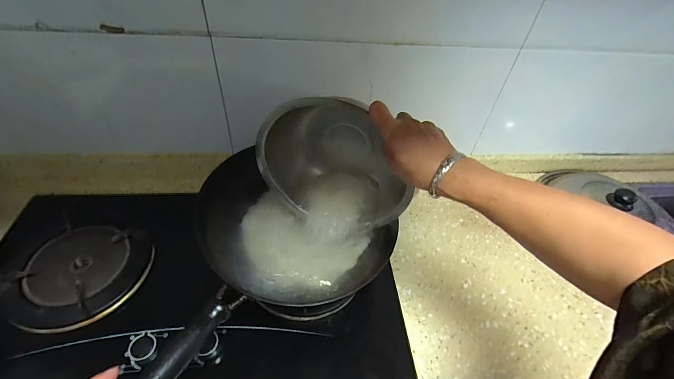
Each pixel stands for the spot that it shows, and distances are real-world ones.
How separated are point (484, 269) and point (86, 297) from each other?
0.74 meters

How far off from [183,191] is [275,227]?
0.37m

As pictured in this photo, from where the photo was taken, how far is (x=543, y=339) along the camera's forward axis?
1.955ft

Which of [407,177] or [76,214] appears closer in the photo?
[407,177]

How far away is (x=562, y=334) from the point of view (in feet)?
1.98

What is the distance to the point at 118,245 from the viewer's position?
630mm

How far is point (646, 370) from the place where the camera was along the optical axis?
8.90 inches

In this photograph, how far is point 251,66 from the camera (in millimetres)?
742

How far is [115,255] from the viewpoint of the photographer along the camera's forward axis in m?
0.62

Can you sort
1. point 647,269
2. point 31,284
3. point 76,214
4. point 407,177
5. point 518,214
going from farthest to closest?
point 76,214, point 31,284, point 407,177, point 518,214, point 647,269

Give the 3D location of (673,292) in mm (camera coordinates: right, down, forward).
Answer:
(247, 76, 242)

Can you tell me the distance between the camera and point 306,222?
58.5 cm

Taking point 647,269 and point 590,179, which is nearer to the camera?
point 647,269

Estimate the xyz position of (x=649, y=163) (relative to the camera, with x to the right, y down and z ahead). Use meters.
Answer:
(0.900, -0.074, 0.951)

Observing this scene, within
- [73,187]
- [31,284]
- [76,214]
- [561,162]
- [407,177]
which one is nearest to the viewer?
[407,177]

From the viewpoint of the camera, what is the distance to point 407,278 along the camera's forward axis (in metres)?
0.66

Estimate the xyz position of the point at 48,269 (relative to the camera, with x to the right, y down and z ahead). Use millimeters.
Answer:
(-511, 143, 587)

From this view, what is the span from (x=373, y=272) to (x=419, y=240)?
0.823ft

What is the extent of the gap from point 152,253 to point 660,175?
1.36 meters

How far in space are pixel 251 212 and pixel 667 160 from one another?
117.8 centimetres

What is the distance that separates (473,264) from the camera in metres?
0.70

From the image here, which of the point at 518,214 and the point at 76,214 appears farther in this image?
the point at 76,214

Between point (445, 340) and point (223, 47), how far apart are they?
0.73 m
